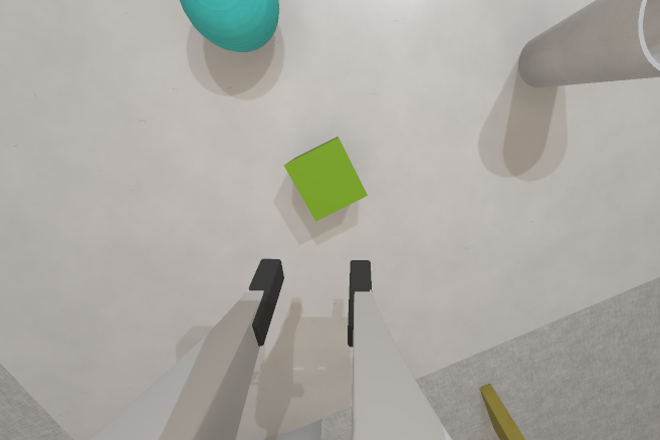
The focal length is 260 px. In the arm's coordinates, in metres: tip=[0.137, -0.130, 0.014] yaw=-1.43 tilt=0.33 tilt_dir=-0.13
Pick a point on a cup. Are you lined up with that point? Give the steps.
Cup: pixel (618, 26)
Spot straight below the gripper: (322, 217)
Gap right in the picture ~ 0.181 m
Gap up in the picture ~ 0.135 m
Picture right, in the arm's axes = (cos(yaw), sin(yaw)) = (cos(-1.43), sin(-1.43)) = (0.140, -0.990)
Picture up, in the arm's axes = (-sin(yaw), cos(yaw)) = (0.990, 0.140)
Move = gap right * picture right + gap up * picture up = 0.181 * (0.140, -0.990) + 0.135 * (0.990, 0.140) = (0.159, -0.160) m
Goal = tip + move = (0.137, -0.130) + (0.159, -0.160) = (0.296, -0.290) m
Distance to move = sqrt(0.159**2 + (-0.160)**2) = 0.226 m
Lined up (within 0.02 m)? 0.226 >= 0.02, so no
